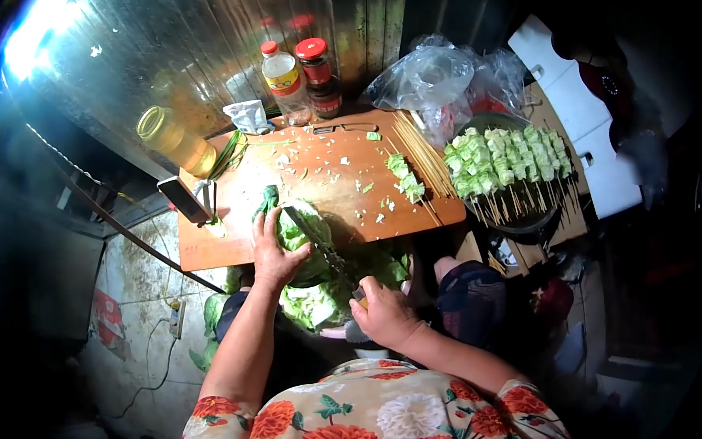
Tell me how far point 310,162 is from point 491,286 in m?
0.49

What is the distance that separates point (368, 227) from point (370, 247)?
0.13m

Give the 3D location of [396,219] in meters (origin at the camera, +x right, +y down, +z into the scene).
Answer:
(0.106, -0.001, 0.567)

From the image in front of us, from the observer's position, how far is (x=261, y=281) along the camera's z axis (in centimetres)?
37.8

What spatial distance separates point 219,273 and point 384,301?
2.518 feet

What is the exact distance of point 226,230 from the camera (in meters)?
0.58

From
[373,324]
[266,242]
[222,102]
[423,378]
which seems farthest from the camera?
[222,102]

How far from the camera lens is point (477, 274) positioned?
0.39 m

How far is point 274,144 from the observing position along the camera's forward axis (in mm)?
613

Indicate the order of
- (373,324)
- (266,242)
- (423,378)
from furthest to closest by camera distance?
(266,242)
(373,324)
(423,378)

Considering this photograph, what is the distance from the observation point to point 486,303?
32.9 cm

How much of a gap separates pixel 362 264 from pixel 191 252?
1.606ft

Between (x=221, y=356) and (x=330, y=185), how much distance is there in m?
0.44

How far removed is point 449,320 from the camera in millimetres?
371

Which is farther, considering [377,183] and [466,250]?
[466,250]

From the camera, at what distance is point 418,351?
295mm

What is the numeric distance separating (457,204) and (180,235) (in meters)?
0.77

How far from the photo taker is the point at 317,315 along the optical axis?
61.5cm

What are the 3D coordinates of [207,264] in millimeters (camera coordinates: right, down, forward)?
(-385, 125, 568)

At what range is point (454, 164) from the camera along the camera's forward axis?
54.0cm

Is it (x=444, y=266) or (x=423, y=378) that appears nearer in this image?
(x=423, y=378)

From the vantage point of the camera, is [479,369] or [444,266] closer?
[479,369]

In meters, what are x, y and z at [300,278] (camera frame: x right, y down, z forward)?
(-0.099, 0.117, 0.468)
